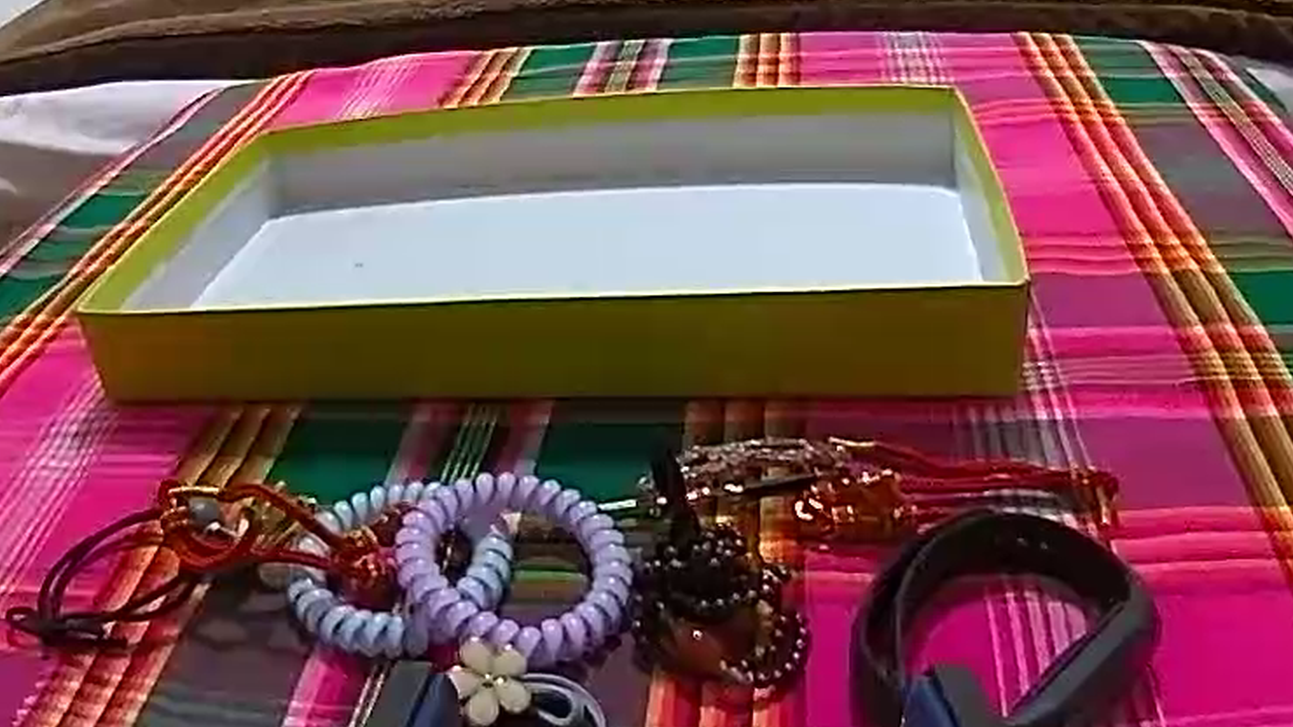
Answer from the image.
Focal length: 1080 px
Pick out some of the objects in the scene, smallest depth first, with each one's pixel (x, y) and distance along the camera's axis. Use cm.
1. purple spiral hair tie: [580, 633]; 21.5 cm
2. green shallow box: [839, 242]; 34.9 cm

